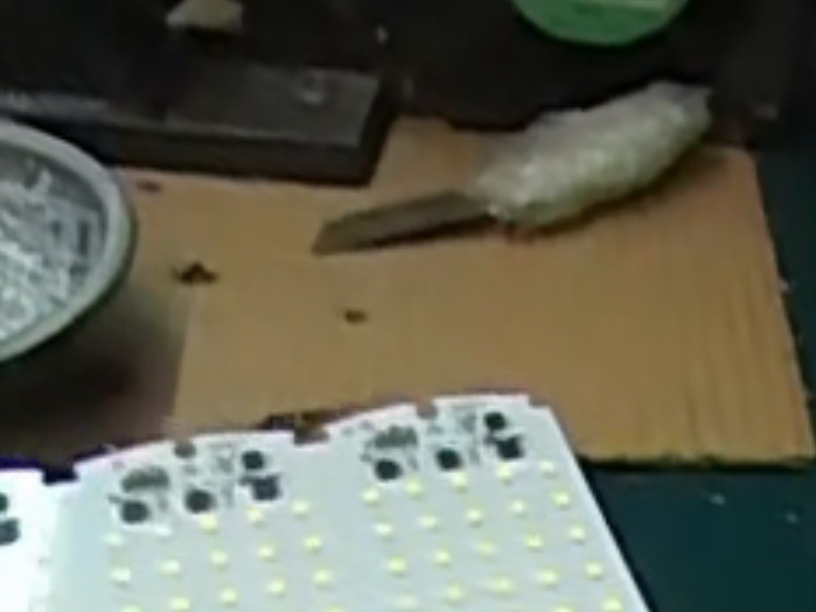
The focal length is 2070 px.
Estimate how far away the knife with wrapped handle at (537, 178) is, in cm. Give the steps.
Edges: (312, 251), (710, 92)
True span ≈ 11.7 cm
Apparent span = √((710 − 312)² + (251 − 92)²) = 429 px
Distance from the camera = focal length × true span ÷ apparent span = 2070 × 11.7 ÷ 429 = 56.5 cm
